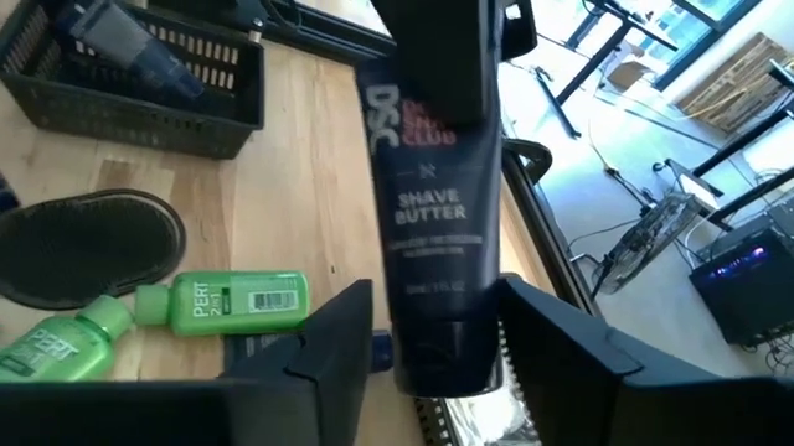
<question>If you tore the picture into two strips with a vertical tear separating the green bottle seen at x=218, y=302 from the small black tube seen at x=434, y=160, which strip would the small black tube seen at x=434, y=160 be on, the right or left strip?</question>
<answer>right</answer>
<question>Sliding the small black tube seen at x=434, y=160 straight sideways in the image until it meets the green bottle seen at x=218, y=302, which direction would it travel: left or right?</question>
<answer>left</answer>
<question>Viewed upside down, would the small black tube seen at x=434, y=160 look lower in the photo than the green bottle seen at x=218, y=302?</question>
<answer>yes</answer>
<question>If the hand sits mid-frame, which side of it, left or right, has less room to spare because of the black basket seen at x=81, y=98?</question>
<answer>left</answer>
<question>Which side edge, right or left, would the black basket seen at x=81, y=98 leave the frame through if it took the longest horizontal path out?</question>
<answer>right</answer>
